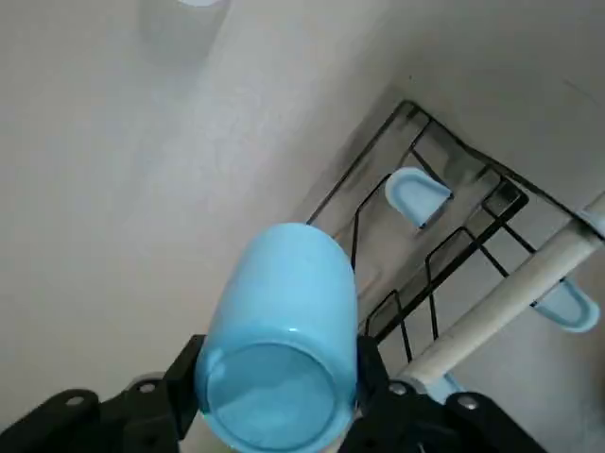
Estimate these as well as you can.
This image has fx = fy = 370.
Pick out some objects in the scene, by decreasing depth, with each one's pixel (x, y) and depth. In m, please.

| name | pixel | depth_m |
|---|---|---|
| black wire rack | [509, 197] | 0.307 |
| white cylindrical rod | [571, 245] | 0.143 |

